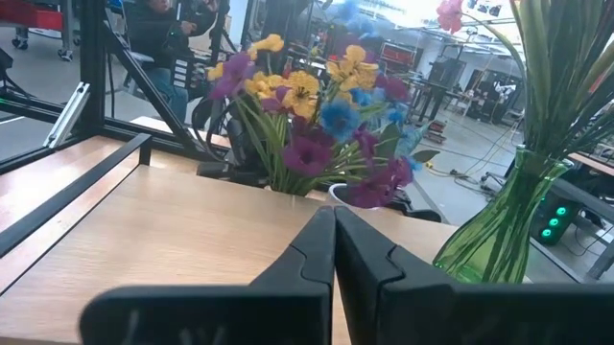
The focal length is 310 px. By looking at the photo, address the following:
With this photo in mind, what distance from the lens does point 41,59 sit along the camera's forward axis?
3.52 metres

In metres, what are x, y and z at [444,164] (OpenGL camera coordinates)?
(1.635, 0.083, -3.681)

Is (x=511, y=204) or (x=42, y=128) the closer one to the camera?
(x=511, y=204)

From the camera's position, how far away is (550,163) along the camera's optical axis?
0.703ft

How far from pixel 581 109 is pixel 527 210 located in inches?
3.05

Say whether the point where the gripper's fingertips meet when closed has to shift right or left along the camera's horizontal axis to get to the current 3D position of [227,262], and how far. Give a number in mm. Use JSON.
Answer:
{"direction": "left", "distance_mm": 68}

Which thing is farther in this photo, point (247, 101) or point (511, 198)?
point (247, 101)

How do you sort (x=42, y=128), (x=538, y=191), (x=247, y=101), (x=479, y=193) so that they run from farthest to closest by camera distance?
1. (x=479, y=193)
2. (x=42, y=128)
3. (x=247, y=101)
4. (x=538, y=191)

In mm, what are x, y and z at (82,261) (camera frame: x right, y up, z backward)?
(-138, -55, -191)

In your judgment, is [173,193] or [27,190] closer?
[173,193]

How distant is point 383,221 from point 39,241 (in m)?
0.30

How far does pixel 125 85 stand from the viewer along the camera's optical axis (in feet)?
2.23

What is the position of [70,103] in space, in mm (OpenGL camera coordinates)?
(-468, 134, -614)

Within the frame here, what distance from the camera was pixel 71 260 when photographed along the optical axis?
0.19m

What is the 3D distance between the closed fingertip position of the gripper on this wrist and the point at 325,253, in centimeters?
3.6

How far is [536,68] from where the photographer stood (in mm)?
196

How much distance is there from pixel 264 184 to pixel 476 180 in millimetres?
3651

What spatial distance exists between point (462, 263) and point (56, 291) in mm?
283

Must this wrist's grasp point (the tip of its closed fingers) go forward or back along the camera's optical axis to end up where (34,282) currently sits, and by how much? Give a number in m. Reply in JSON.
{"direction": "forward", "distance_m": 0.060}

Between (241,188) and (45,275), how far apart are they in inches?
7.10

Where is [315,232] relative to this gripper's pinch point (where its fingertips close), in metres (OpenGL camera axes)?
(-0.008, 0.002, 0.024)

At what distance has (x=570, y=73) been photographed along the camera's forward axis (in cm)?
19.2

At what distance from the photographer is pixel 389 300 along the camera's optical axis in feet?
0.20

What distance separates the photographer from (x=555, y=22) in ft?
0.60

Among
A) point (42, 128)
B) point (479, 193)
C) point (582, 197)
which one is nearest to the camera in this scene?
point (42, 128)

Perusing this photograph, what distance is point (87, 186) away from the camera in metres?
0.21

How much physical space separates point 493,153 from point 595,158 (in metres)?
1.16
